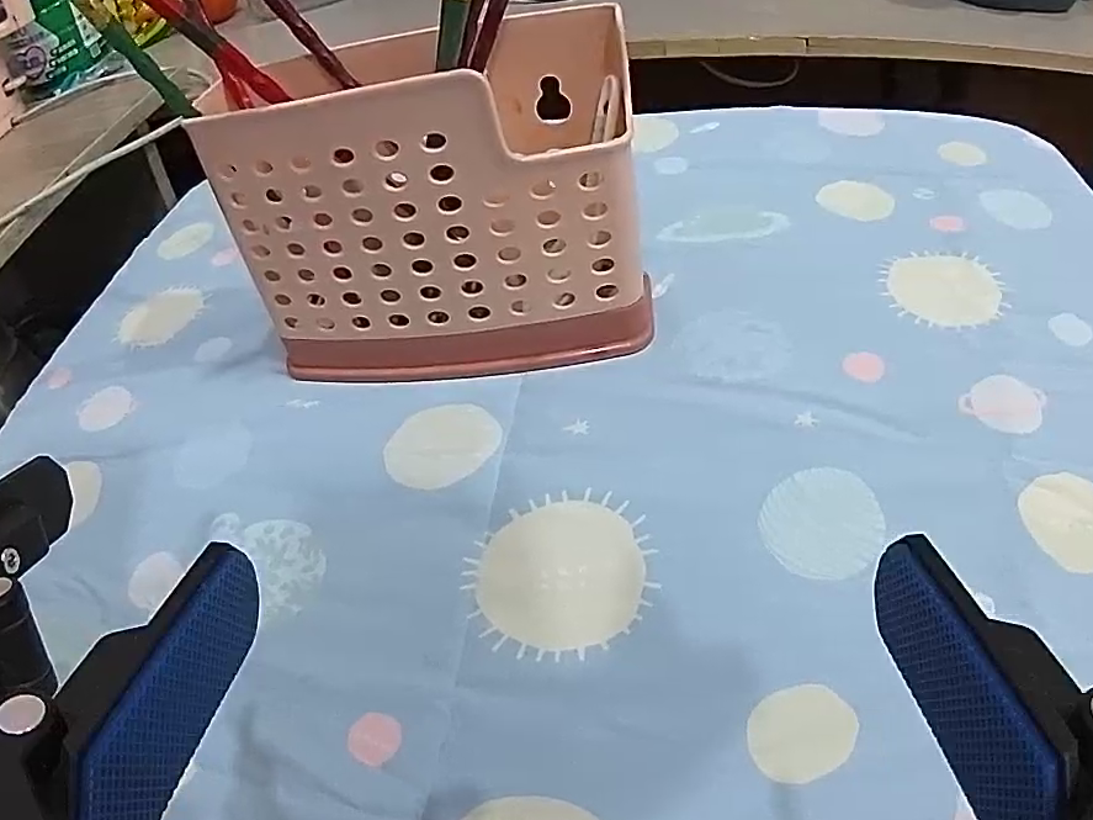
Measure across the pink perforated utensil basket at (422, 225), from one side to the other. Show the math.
Actual span ≈ 15.9 cm
Edges: (398, 35), (452, 377)
Span in pixels = sqrt((452 - 398)^2 + (377 - 35)^2) = 346 px
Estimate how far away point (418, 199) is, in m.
0.30
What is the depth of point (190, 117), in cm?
28.5
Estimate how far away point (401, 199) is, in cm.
29.8
